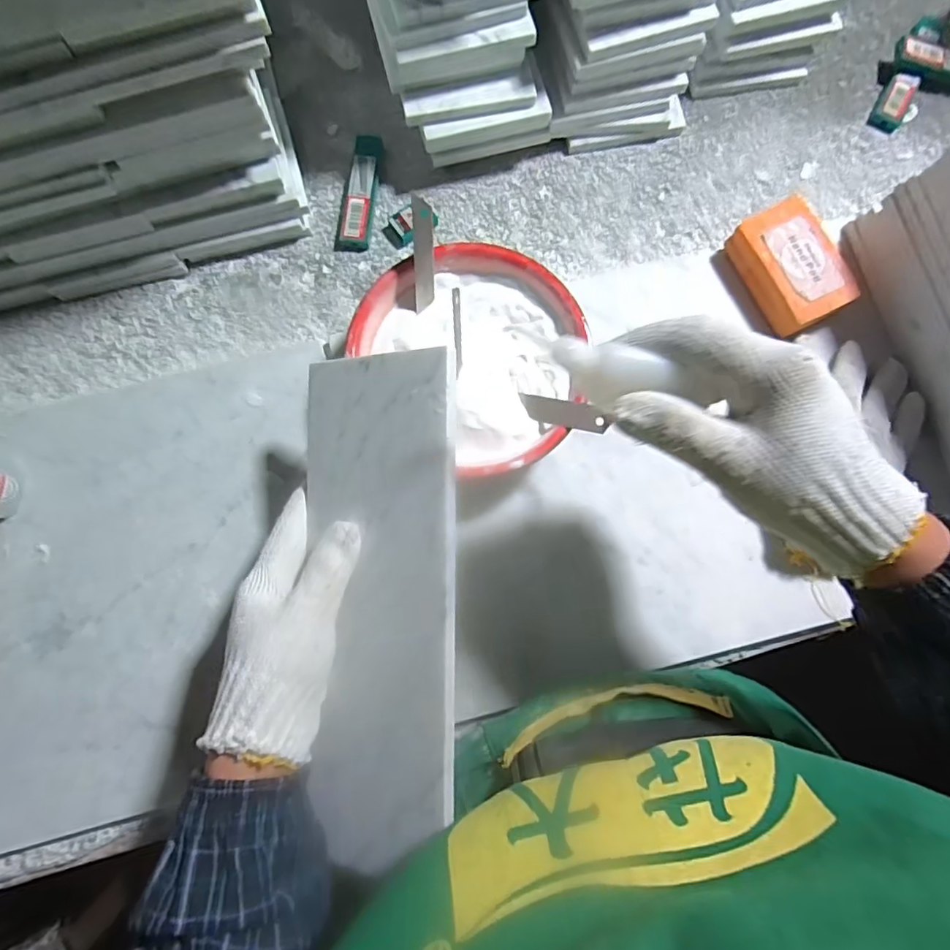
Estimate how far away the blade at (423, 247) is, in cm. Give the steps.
Endpoints: (420, 197), (424, 309)
Real size ≈ 7.8 cm
Size in pixels = √((424 − 420)² + (309 − 197)²) = 112 px
Focal length ≈ 550 px
Depth = focal length × real size ÷ size in pixels = 550 × 7.8 ÷ 112 = 38.3 cm
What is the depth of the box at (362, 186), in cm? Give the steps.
Endpoints: (369, 135), (350, 252)
Real size ≈ 10.0 cm
Size in pixels = √((369 − 350)² + (252 − 135)²) = 119 px
Depth = focal length × real size ÷ size in pixels = 550 × 10.0 ÷ 119 = 46.2 cm
